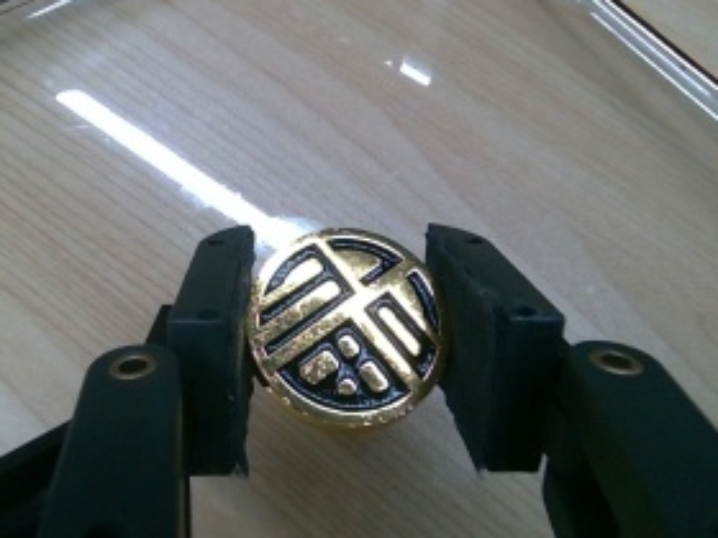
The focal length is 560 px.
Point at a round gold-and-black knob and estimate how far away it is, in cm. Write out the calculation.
Location: (344, 329)
Endpoints: (347, 229), (347, 423)
Span in pixels = 423 - 229 = 194 px
Real span ≈ 2.7 cm
Depth = focal length · real span / span in pixels = 560 · 2.7 / 194 = 7.8 cm
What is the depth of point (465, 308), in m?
0.080
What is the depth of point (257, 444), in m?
0.120
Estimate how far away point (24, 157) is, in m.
0.141
